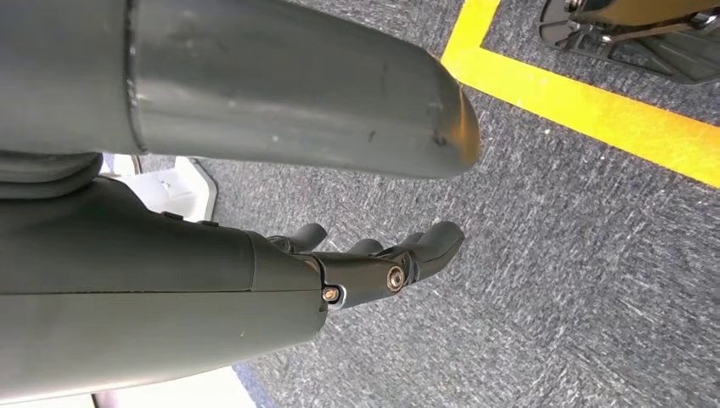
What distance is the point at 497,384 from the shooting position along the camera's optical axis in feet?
1.941

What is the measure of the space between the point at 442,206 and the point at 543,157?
0.184m

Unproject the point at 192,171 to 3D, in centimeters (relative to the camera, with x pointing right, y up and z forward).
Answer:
(-54.0, 12.2, 118.1)

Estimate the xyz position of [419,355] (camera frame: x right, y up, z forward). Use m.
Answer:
(0.117, -0.282, 0.700)

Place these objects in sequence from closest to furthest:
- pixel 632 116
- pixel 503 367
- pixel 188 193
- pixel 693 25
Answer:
pixel 693 25, pixel 632 116, pixel 503 367, pixel 188 193

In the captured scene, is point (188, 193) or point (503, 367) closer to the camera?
point (503, 367)

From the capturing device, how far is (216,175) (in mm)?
1285

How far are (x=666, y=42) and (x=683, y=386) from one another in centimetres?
39.1

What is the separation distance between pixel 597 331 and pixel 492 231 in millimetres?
191

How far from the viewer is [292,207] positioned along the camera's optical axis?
964 millimetres

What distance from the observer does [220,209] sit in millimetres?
1277

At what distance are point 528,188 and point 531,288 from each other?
14.9 cm

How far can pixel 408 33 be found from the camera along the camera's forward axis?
2.166ft

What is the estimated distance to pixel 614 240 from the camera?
18.20 inches

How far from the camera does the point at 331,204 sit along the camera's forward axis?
84.9cm

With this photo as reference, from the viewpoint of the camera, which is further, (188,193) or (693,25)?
(188,193)

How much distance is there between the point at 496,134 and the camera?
1.839 feet

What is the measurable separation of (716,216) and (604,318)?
0.172 metres

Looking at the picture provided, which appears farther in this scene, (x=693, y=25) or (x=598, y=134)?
(x=598, y=134)

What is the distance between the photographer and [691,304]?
1.359 feet

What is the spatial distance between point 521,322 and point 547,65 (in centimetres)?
37.6

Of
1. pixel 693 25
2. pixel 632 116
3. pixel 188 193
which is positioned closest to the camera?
pixel 693 25

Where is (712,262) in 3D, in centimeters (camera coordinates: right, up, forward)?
(39.0, -5.9, 39.9)
